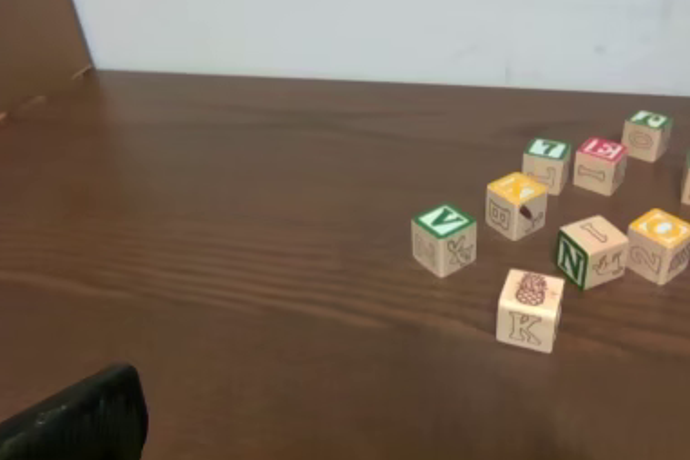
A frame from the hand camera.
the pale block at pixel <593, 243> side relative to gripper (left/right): right
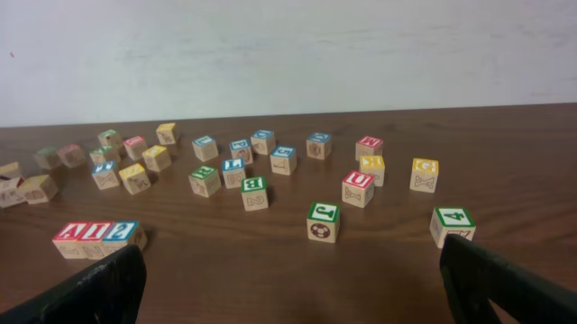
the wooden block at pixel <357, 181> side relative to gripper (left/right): right
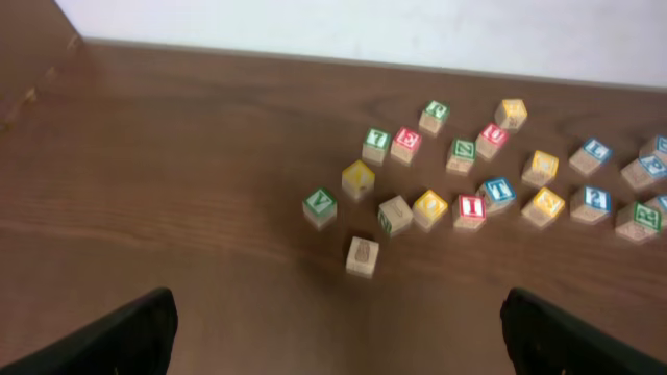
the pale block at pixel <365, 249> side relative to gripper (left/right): right
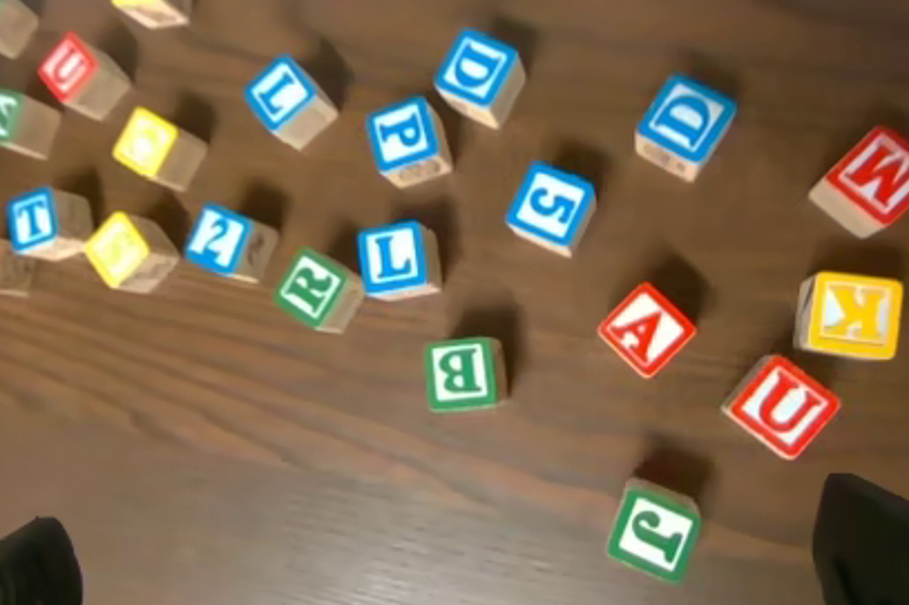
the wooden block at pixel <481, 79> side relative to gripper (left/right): right
